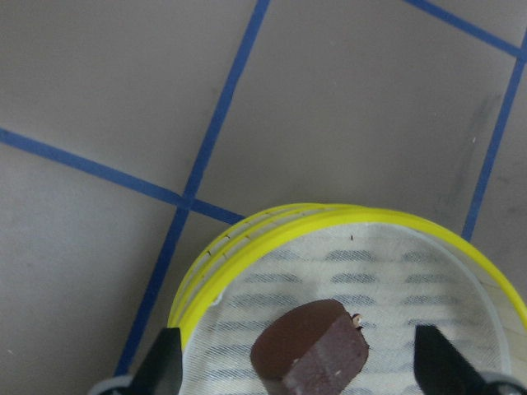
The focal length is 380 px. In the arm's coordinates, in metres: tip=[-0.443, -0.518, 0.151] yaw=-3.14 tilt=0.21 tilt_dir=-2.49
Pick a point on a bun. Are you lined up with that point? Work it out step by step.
Bun: pixel (312, 350)
Spot straight below the gripper: (267, 297)
Offset right in the image ≈ 0.018 m
Offset up in the image ≈ -0.020 m
Image right, in the arm's axes = (cos(yaw), sin(yaw)) = (cos(-3.14), sin(-3.14)) = (-1.000, -0.002)
Image up, in the arm's axes = (-sin(yaw), cos(yaw)) = (0.002, -1.000)
Move = offset right × image right + offset up × image up = 0.018 × (-1.000, -0.002) + (-0.020) × (0.002, -1.000) = (-0.018, 0.020) m
New position = tip + move = (-0.443, -0.518) + (-0.018, 0.020) = (-0.461, -0.498) m
Length of the move = √((-0.018)² + 0.020²) = 0.027 m
Lined up (within 0.02 m)? 0.027 ≥ 0.02, so no
